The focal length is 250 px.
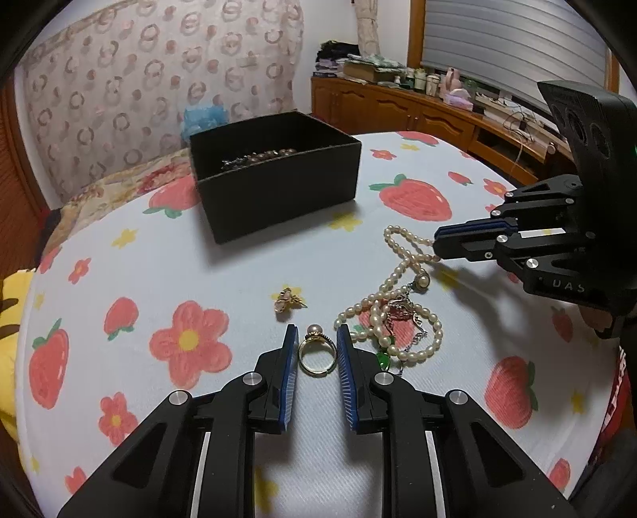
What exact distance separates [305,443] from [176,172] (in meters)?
1.114

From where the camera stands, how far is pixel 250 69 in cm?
140.1

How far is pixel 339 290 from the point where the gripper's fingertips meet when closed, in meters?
0.035

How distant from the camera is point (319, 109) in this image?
1874 millimetres

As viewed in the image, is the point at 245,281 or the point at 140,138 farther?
the point at 140,138

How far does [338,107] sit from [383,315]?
204.8 centimetres

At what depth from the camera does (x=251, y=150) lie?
24.5cm

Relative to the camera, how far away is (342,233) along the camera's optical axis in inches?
7.37

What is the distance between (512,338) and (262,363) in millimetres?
163

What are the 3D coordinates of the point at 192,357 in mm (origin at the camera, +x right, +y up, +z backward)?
(-72, -49, -121)

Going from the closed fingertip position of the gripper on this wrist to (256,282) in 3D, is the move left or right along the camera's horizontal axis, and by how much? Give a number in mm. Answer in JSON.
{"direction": "left", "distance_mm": 39}

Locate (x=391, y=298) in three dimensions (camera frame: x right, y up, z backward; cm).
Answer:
(4.6, -1.7, -14.8)

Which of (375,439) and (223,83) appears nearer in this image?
(375,439)

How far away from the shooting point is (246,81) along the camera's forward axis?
1.461 meters

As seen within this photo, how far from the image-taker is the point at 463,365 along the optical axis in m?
0.119

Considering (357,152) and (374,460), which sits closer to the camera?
(374,460)

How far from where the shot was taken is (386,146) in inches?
12.27

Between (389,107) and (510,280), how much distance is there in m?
1.562

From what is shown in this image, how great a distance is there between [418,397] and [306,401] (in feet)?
0.202

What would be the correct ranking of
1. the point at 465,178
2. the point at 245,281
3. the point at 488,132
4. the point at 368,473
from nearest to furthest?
the point at 368,473 < the point at 245,281 < the point at 465,178 < the point at 488,132

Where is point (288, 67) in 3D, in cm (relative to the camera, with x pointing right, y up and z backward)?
(-24.8, 169.8, -150.7)

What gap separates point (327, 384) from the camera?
11.5cm

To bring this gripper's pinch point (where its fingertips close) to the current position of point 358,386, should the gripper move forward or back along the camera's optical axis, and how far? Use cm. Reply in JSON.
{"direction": "back", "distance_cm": 5.3}

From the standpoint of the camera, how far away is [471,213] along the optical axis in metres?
0.216

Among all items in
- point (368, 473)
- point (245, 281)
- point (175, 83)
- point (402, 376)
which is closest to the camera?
point (368, 473)

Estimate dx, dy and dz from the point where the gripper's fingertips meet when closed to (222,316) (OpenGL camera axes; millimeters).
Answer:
(-58, 7, -8)

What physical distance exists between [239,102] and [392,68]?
1.205 metres
